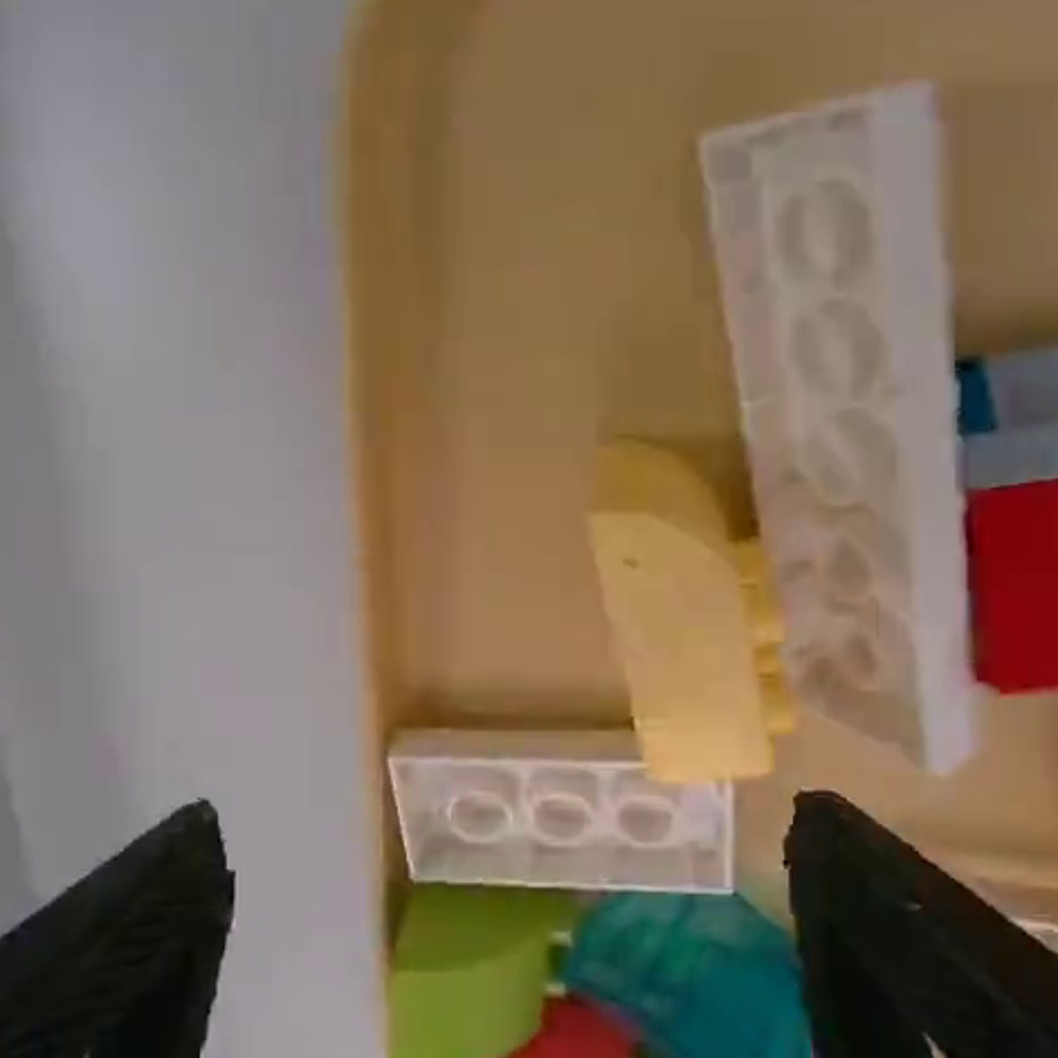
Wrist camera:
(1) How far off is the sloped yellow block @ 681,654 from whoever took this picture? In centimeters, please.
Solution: 13
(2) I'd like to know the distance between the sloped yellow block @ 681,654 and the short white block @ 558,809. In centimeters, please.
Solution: 5
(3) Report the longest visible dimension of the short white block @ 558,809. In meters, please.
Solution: 0.07
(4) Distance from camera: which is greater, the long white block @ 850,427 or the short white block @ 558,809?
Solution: short white block
